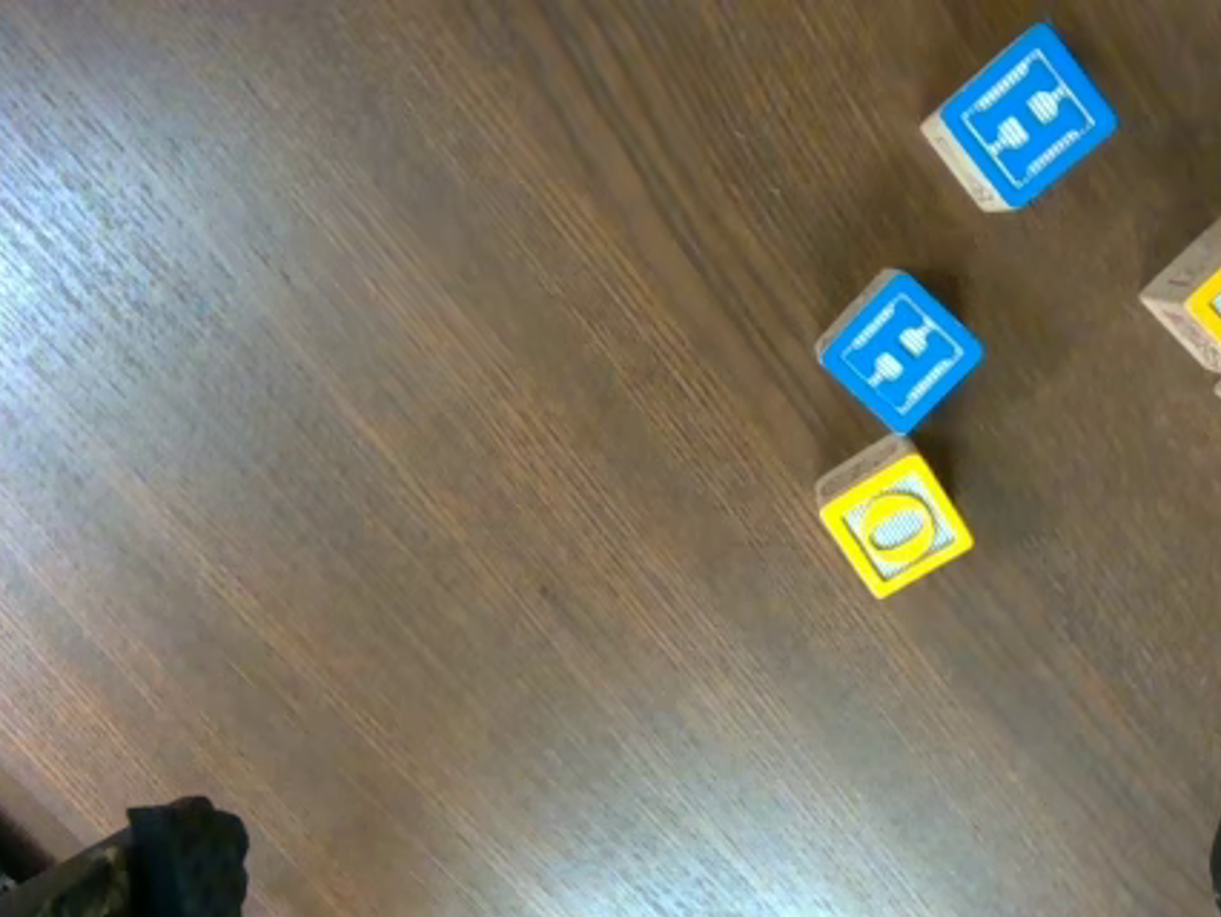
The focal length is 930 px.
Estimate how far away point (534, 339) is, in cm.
27.1
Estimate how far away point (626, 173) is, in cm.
25.7
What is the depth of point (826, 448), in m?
0.273
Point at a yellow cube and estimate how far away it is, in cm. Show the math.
Location: (887, 511)
Edge pixels: (841, 546), (939, 485)
Size in pixels = sqrt((939 - 841)**2 + (546 - 485)**2) = 115 px
True size ~ 3.0 cm
Depth = focal length * true size / size in pixels = 930 * 3.0 / 115 = 24.3 cm
